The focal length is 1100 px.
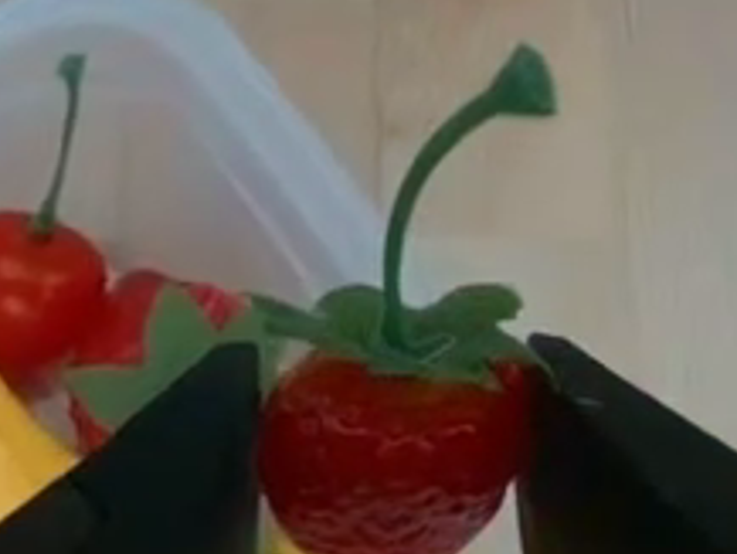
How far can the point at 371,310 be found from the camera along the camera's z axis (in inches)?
3.92

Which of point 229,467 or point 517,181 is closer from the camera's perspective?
point 229,467

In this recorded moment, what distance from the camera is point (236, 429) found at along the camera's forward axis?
0.277 ft

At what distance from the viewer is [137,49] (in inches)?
5.96

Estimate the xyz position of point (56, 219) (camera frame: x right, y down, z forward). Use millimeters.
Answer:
(-49, -9, 170)

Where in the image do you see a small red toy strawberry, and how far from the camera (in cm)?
[388,450], 9.4 cm

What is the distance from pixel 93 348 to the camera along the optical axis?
157 millimetres

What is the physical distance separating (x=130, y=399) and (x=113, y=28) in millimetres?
51

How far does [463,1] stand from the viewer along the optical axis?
219 mm

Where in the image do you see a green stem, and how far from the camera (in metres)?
(56,178), 0.166 metres

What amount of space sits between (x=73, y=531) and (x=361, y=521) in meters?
0.036

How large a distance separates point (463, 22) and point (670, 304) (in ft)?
0.220

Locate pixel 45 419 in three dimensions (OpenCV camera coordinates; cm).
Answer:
(-4.7, 2.1, 15.9)

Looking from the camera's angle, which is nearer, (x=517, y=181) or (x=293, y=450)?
(x=293, y=450)

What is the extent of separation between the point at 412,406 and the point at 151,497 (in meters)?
0.030

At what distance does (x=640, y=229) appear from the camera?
212mm

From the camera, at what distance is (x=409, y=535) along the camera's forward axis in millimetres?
98

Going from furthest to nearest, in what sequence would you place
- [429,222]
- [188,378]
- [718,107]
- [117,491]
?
[718,107], [429,222], [188,378], [117,491]

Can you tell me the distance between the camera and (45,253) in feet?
0.532
